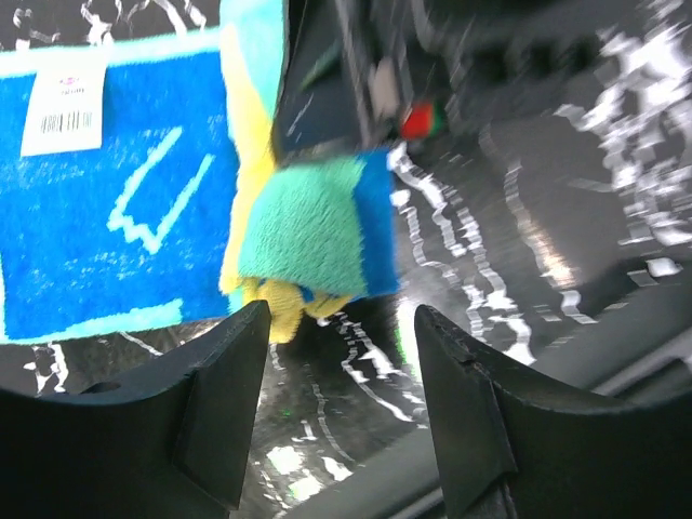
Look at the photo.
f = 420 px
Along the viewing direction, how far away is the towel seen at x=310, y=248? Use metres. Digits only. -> 0.147
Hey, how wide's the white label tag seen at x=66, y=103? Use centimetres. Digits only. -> 3.3
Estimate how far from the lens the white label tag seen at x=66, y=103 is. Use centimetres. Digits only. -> 19.0
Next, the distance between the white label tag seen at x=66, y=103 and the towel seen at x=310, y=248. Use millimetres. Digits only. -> 141
